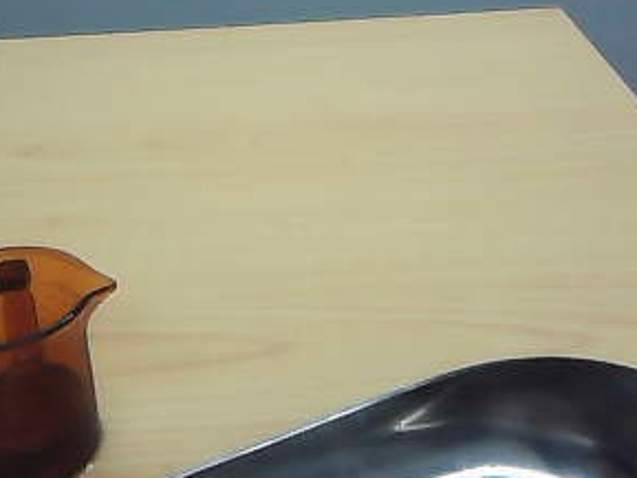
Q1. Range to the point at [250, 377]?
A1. 0.380 m

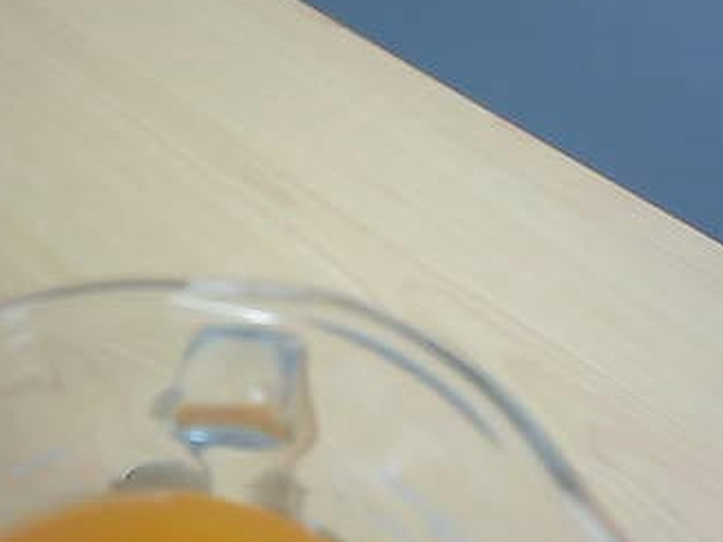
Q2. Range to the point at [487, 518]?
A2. 0.416 m

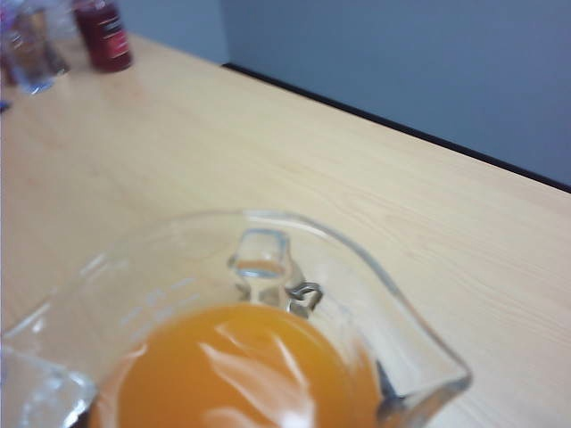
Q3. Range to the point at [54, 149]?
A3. 0.655 m

